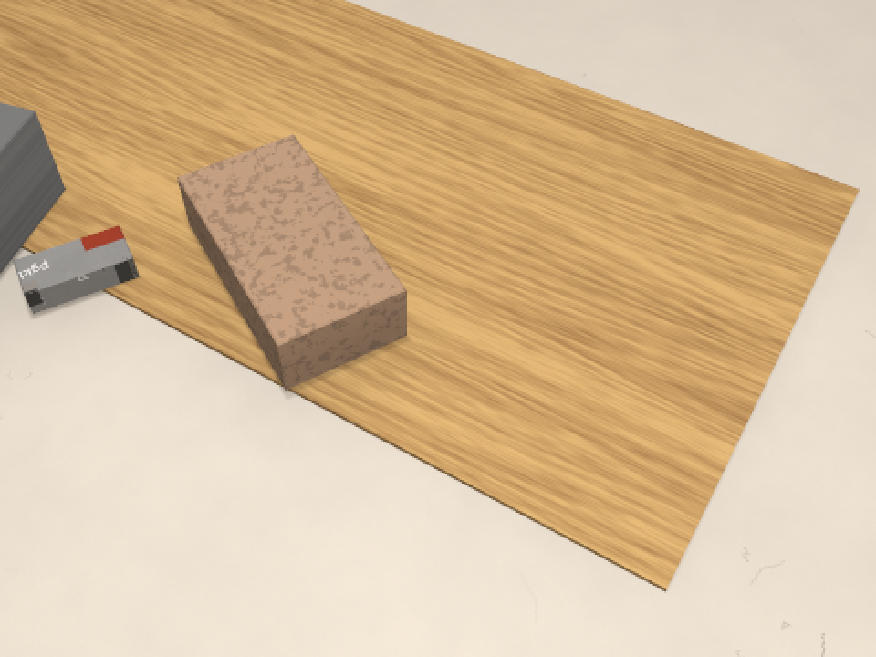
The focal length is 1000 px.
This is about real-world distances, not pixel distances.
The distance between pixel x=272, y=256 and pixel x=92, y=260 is 0.090 meters.
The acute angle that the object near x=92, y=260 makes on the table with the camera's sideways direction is 27°.
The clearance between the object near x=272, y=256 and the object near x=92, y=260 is 0.032 meters.
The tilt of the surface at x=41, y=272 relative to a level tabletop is 0°.
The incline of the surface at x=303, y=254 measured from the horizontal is 0°.
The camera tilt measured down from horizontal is 53°.
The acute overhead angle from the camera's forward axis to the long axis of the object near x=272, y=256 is 32°.
